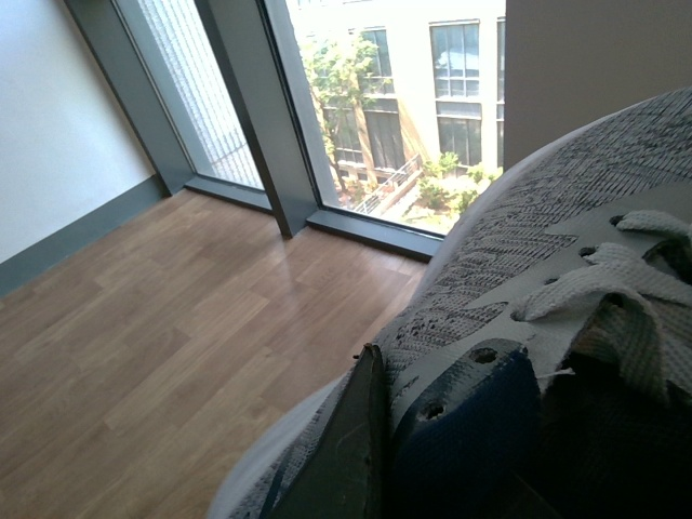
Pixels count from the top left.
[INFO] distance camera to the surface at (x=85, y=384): 119.2cm.
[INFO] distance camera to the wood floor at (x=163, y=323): 132.9cm.
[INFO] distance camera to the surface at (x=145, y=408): 107.3cm.
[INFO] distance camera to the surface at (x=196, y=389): 108.2cm.
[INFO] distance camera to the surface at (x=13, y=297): 169.0cm.
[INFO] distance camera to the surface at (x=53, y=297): 161.7cm.
